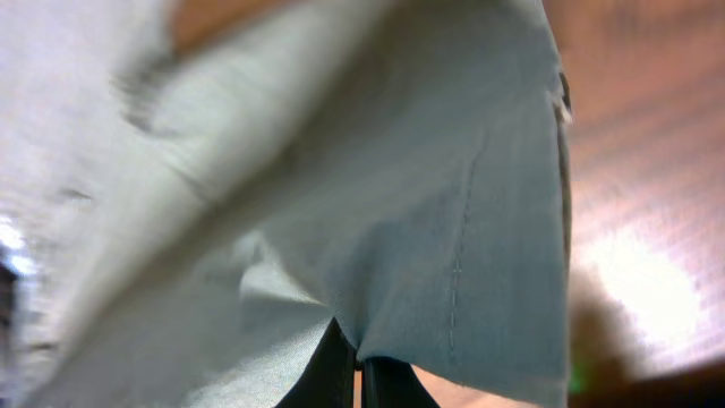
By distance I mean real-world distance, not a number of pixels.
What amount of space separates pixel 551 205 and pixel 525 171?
0.079ft

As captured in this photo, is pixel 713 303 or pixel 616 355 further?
pixel 616 355

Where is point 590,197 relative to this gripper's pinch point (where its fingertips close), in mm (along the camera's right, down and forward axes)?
(124, -37, 101)

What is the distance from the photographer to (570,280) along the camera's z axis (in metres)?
0.213

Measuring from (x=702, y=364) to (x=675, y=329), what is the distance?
0.024 meters

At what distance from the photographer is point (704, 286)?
0.189 meters

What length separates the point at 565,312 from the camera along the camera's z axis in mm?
218

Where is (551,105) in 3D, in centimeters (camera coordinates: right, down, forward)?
(9.9, -5.0, 18.8)

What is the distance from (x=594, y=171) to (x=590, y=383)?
137mm

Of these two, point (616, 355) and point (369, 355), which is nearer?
point (369, 355)

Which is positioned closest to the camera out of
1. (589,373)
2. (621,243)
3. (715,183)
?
(715,183)

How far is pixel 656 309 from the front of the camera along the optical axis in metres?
0.201

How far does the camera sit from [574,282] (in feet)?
0.696

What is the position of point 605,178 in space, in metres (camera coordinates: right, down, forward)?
(0.129, -0.012, 0.190)

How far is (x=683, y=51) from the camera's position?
0.535 ft

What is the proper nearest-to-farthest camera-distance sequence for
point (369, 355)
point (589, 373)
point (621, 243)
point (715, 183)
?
point (369, 355)
point (715, 183)
point (621, 243)
point (589, 373)

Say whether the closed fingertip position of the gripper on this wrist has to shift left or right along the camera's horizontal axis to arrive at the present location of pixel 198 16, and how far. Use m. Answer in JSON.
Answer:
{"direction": "left", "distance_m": 0.104}

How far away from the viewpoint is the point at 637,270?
7.80 inches

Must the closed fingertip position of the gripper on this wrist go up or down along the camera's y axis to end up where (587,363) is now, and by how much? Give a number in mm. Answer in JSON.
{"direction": "down", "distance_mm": 64}

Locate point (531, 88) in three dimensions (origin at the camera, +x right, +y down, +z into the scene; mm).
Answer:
(89, -58, 188)

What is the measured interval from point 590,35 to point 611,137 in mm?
51

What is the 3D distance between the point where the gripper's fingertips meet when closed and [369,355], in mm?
26

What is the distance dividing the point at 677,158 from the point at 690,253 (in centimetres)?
5.1

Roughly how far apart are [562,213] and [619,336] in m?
0.083

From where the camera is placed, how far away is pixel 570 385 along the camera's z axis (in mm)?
232

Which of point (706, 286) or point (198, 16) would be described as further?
point (198, 16)

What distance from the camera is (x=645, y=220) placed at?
18.9cm
